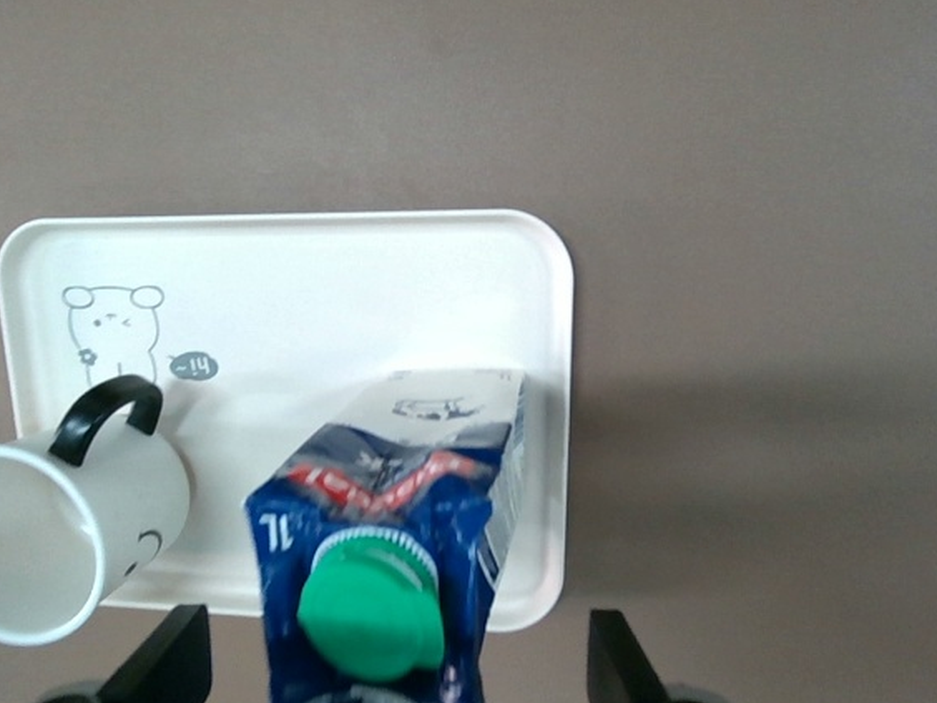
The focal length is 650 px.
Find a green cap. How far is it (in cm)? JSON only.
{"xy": [367, 614], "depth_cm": 14.6}
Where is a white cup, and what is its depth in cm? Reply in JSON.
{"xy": [32, 526], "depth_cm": 33.8}
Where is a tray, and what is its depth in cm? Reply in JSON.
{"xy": [261, 318], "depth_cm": 34.8}
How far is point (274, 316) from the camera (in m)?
0.347
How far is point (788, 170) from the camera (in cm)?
30.0
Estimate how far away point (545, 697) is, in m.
0.365
